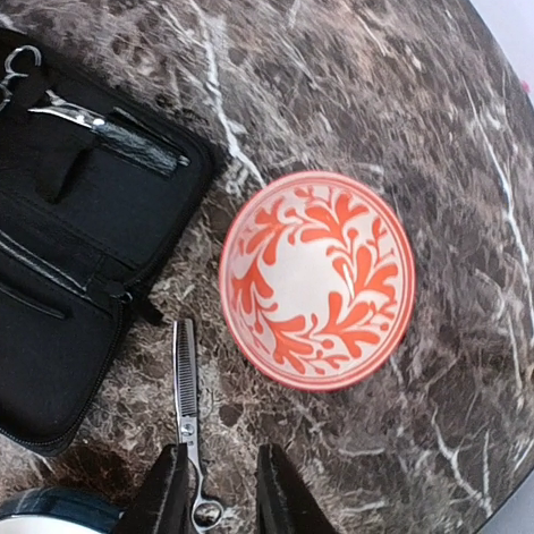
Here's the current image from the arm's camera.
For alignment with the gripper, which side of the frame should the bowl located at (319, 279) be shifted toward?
Left.
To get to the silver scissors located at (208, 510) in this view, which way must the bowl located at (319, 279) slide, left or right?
Left.
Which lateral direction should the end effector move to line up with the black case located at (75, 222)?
Left.
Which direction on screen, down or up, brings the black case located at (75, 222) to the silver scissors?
Down.
